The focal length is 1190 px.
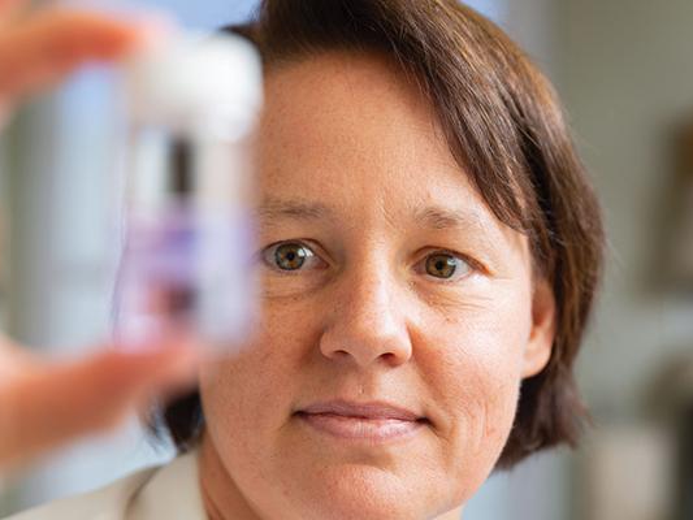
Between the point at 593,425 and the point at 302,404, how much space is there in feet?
2.13

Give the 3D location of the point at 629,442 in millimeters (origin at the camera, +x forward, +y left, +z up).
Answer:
(3772, -886, -571)

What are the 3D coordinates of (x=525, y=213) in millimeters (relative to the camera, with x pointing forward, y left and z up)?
(1195, -178, 46)

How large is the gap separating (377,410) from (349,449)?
0.04 m

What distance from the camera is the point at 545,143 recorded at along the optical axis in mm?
1240

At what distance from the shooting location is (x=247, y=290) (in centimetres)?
61

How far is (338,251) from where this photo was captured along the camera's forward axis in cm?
104

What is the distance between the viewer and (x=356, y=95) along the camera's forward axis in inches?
43.1

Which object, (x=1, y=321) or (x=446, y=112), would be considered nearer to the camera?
(x=446, y=112)

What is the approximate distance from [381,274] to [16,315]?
253 cm

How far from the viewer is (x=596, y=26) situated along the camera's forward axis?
4.00 meters

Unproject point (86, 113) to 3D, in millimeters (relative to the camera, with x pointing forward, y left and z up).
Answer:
(3315, 727, 409)

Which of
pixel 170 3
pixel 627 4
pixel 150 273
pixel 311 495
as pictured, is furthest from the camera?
pixel 627 4

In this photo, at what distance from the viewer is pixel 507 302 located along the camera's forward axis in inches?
46.1

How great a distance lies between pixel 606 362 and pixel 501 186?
2886 mm

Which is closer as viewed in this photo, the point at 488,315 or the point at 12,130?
the point at 488,315

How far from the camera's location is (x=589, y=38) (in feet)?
13.1

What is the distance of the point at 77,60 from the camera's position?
56 cm

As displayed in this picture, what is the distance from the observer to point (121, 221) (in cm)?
58

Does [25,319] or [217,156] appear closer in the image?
[217,156]

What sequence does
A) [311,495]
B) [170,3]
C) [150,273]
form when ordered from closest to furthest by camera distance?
[150,273], [311,495], [170,3]

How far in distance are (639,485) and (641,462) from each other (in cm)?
7

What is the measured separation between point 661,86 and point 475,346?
10.1ft
